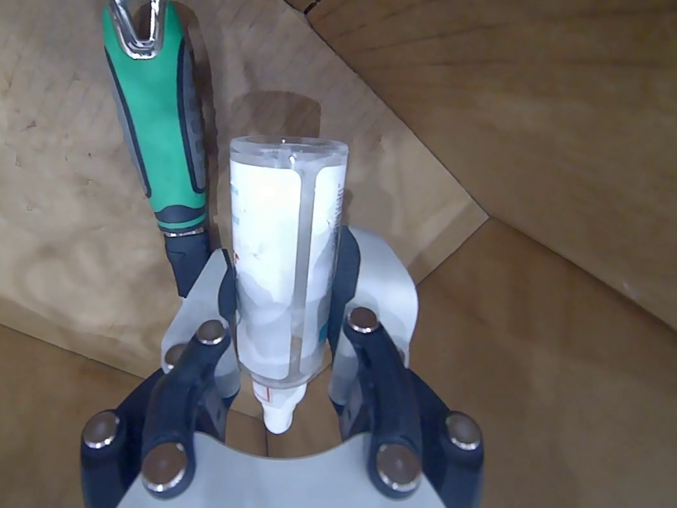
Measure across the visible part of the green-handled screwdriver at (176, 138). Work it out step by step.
True span: about 2.7 cm
Edges: (129, 149), (203, 133)
Span in pixels = sqrt((203 - 129)^2 + (149 - 133)^2) = 76 px
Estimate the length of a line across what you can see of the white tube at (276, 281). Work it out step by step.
True span: about 3.3 cm
Edges: (237, 280), (330, 284)
Span in pixels = sqrt((330 - 237)^2 + (284 - 280)^2) = 93 px
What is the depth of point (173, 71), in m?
0.10
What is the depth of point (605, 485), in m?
0.09
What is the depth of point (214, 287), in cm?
10.4
